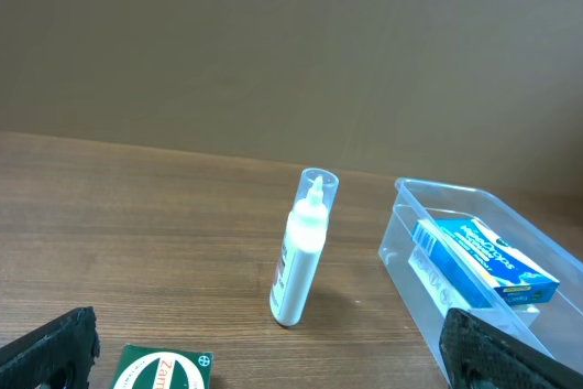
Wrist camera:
<question>If the white bottle @ (x=308, y=218) were pushed toward the right edge of the photo, would it get horizontally farther from the green pack?
A) yes
B) no</question>
<answer>A</answer>
<question>If this photo were rotated a full 360 degrees, would the green pack end up to the right or left of the white bottle @ (x=308, y=218)?
A) right
B) left</question>
<answer>B</answer>
